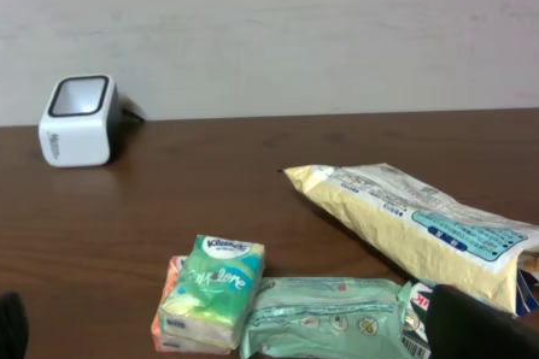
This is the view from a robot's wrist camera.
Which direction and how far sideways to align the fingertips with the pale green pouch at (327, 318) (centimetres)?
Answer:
6.7 cm right
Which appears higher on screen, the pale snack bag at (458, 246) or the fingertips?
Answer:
the pale snack bag at (458, 246)
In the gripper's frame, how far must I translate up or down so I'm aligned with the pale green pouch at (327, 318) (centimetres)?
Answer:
11.0 cm down
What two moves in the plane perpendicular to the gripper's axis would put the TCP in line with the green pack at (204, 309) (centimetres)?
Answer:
1.1 cm left and 9.8 cm down
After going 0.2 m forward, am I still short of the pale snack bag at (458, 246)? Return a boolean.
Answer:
false
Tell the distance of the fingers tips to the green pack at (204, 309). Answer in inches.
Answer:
6.0 in
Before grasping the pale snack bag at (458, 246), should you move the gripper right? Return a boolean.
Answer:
true
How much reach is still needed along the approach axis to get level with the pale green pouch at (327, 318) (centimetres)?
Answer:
12.0 cm
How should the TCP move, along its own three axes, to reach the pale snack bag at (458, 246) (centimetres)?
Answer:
15.0 cm right, 6.6 cm down and 13.7 cm forward
